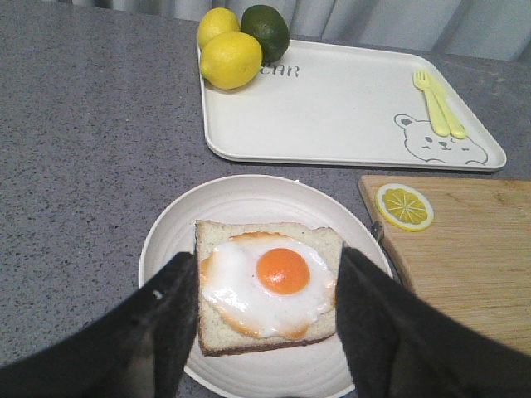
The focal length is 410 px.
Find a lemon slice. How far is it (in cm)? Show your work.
Position in the image: (401, 203)
Opposite edges: (377, 193), (432, 221)
Size in pixels = √((432 − 377)² + (221 − 193)²) = 62 px
Real size ≈ 5.9 cm
Depth = focal length × real size ÷ size in pixels = 410 × 5.9 ÷ 62 = 39.0 cm
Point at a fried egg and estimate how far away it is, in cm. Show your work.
Position in the image: (270, 285)
Opposite edges: (227, 241), (309, 326)
Size in pixels = √((309 − 227)² + (326 − 241)²) = 118 px
Real size ≈ 8.9 cm
Depth = focal length × real size ÷ size in pixels = 410 × 8.9 ÷ 118 = 30.9 cm
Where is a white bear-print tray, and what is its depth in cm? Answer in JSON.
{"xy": [330, 104], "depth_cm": 54.1}
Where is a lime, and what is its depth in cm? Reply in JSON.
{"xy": [262, 21], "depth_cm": 53.1}
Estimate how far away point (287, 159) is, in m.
0.431
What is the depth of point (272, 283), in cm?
30.6
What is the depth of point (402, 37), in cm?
74.3
